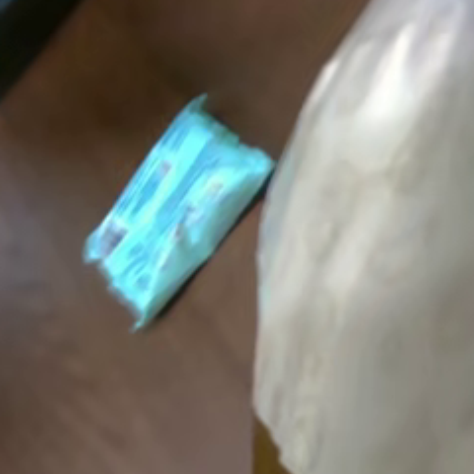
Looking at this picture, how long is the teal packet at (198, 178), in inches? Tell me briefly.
The estimate for the length of the teal packet at (198, 178) is 4.7 inches.
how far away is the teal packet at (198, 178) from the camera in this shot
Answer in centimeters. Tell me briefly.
The distance between the lens and the teal packet at (198, 178) is 35.5 centimeters.
